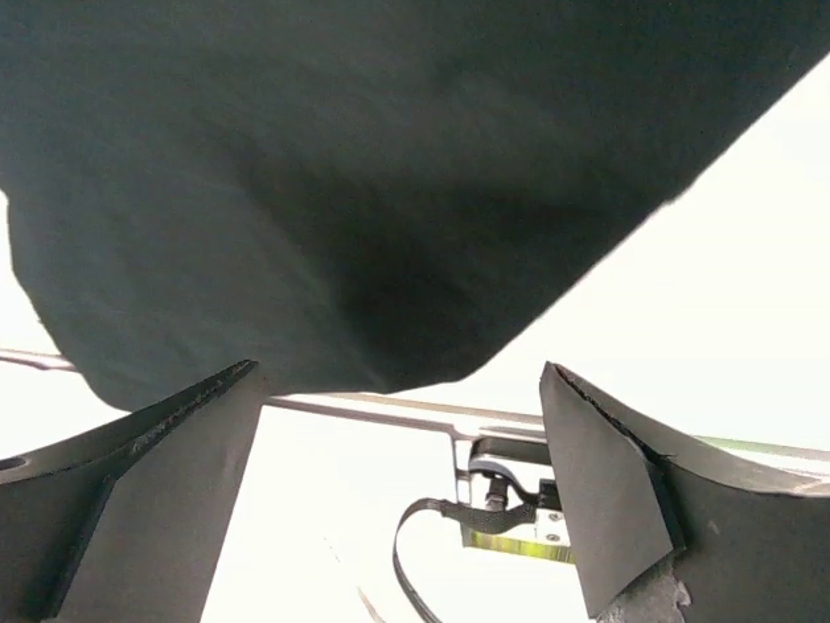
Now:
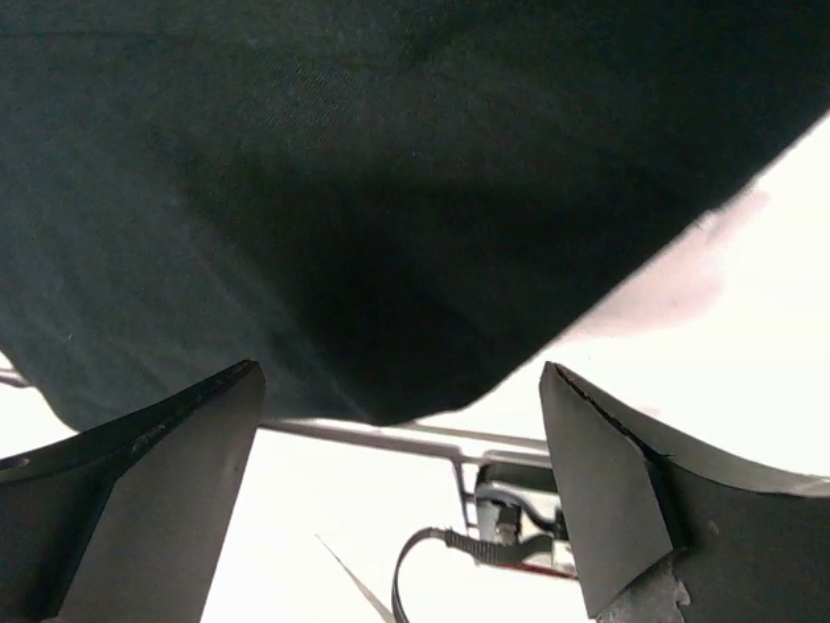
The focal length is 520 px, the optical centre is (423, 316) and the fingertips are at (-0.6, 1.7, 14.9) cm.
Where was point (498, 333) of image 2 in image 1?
[496, 311]
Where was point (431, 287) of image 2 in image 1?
[440, 270]
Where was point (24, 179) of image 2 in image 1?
[102, 171]
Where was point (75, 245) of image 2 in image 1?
[139, 231]
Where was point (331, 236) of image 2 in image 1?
[359, 225]
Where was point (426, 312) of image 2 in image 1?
[434, 292]
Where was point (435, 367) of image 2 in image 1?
[439, 343]
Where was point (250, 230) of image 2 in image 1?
[295, 218]
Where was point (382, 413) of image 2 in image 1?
[394, 380]
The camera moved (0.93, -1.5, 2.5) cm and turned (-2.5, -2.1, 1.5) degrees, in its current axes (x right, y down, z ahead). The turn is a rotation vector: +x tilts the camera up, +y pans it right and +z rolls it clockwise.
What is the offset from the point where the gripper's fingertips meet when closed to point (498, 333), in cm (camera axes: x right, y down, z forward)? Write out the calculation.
Same point in image 1: (496, 311)
Lens distortion: small
Without the rotation = (496, 311) rotated by (2.5, 2.1, -1.5) degrees = (515, 286)
Shift in y = 286 - 333 = -47 px
Pixels from centre = 286 - 316 = -30 px
Depth = (focal length · move down - pixels from centre · move ahead) / shift = (520 · (-1.5) - (-30) · 2.5) / (-47) = (-780 - (-75)) / (-47) = -705 / (-47) = 15.0 cm
Right of the camera = (x - centre x) · depth / focal length = (498 - 423) · 15.0 / 520 = 2.2 cm
Down from the camera = (y - centre y) · depth / focal length = (333 - 316) · 15.0 / 520 = 0.5 cm
From the fingertips = (right, down, depth) - fingertips = (2.2, 0.5, 15.0) - (-0.6, 1.7, 14.9) = (2.8, -1.2, 0.1) cm
Is that point where the fingertips would close? maybe
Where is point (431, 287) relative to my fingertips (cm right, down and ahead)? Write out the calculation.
Same point in image 1: (440, 270)
Lens distortion: small
Without the rotation = (440, 270) rotated by (2.5, 2.1, -1.5) degrees = (458, 246)
Shift in y = 246 - 287 = -41 px
Pixels from centre = 246 - 316 = -70 px
Depth = (focal length · move down - pixels from centre · move ahead) / shift = (520 · (-1.5) - (-70) · 2.5) / (-41) = (-780 - (-175)) / (-41) = -605 / (-41) = 14.8 cm
Right of the camera = (x - centre x) · depth / focal length = (431 - 423) · 14.8 / 520 = 0.2 cm
Down from the camera = (y - centre y) · depth / focal length = (287 - 316) · 14.8 / 520 = -0.8 cm
From the fingertips = (right, down, depth) - fingertips = (0.2, -0.8, 14.8) - (-0.6, 1.7, 14.9) = (0.8, -2.5, -0.1) cm
Is that point where the fingertips would close? no
